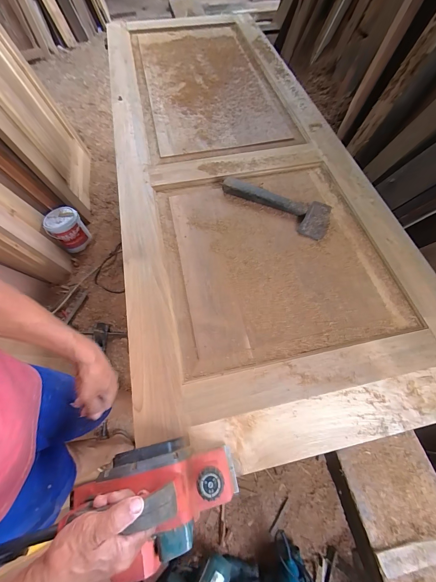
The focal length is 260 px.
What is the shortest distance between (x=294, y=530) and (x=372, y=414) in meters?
0.706

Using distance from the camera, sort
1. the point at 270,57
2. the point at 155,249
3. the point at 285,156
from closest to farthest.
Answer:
1. the point at 155,249
2. the point at 285,156
3. the point at 270,57

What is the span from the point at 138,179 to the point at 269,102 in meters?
0.693

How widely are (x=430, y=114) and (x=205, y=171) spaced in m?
0.839

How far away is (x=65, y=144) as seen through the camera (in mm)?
1642

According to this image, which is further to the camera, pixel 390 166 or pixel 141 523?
pixel 390 166

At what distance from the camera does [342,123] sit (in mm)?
1445

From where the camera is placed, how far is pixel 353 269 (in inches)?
27.33

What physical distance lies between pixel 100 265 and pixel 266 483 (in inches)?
51.91

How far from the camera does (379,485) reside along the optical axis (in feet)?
1.682

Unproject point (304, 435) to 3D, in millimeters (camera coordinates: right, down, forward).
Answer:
(172, 285, 509)

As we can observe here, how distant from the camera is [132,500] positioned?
321 millimetres

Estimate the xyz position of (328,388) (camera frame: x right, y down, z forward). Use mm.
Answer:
(236, 207, 549)

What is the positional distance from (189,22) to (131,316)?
1.704 m

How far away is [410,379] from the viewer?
21.82 inches

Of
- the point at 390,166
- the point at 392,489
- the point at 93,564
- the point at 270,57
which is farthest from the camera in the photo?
the point at 270,57

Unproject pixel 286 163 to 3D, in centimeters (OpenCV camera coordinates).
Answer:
(24.0, -44.6, 90.3)

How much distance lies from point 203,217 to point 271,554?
1.136 metres

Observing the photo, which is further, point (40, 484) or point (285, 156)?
point (285, 156)

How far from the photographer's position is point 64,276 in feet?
4.672

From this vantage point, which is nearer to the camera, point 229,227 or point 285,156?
point 229,227

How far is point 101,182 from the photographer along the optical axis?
70.08 inches

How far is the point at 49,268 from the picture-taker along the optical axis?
1.369 meters
